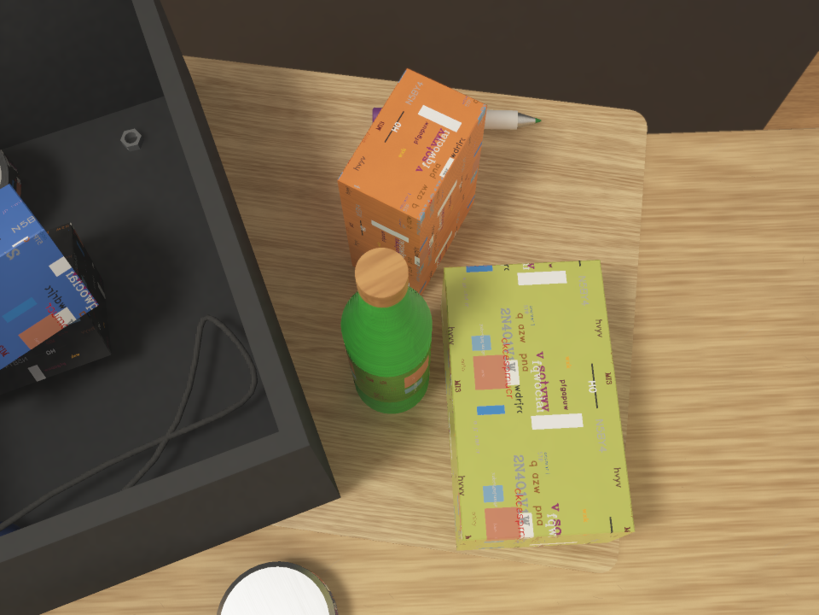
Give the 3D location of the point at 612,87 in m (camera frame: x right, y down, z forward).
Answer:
(0.302, -0.326, 1.356)

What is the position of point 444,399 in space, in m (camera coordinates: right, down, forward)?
(0.028, 0.073, 0.723)

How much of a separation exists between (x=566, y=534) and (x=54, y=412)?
40.6 centimetres

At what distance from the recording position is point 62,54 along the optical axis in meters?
0.716

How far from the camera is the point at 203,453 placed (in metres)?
0.707

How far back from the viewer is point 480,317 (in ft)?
2.127

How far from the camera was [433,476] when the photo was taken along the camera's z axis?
0.703m

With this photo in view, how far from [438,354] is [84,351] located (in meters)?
0.271

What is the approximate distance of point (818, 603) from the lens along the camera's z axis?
674 millimetres

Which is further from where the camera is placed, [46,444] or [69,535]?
[46,444]

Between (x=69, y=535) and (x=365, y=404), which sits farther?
(x=365, y=404)

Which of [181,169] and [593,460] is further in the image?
[181,169]

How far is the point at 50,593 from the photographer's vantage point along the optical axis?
60.8cm

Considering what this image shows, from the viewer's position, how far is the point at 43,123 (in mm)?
783

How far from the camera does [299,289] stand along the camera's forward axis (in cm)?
75.4

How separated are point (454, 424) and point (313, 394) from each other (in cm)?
14.5

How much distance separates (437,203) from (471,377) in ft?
0.403
